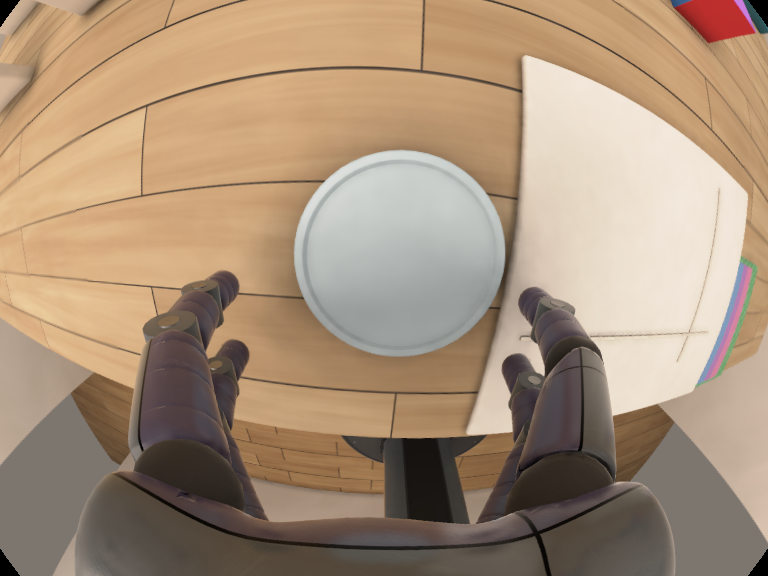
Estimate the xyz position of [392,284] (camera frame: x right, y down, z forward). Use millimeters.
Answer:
(5, -2, 149)

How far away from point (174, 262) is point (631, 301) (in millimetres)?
393

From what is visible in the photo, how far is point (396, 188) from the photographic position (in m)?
0.132

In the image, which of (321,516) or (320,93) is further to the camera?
(321,516)

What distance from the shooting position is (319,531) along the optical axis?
0.025 metres

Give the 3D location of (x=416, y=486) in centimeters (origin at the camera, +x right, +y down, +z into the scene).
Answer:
(9.4, 57.6, 66.7)

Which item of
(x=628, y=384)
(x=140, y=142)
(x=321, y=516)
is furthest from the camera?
(x=321, y=516)

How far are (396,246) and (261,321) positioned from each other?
12.4cm

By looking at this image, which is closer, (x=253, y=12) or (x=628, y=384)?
(x=253, y=12)

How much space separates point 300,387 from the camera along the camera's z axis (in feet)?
0.718

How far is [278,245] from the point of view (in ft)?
0.590

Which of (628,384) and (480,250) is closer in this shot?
(480,250)

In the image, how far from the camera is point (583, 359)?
6.7 centimetres

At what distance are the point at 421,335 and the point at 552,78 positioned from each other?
0.656 ft

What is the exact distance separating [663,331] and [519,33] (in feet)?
1.032

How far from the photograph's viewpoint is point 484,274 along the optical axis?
147mm

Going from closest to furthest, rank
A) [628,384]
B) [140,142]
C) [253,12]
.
[253,12]
[140,142]
[628,384]

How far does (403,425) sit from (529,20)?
0.359 m

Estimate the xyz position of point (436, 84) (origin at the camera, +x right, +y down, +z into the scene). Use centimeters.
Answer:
(3.4, -13.1, 14.5)

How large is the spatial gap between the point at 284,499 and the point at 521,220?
1.901m

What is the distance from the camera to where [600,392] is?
2.07 inches

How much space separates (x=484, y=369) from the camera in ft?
0.701

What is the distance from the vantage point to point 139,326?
0.202 meters
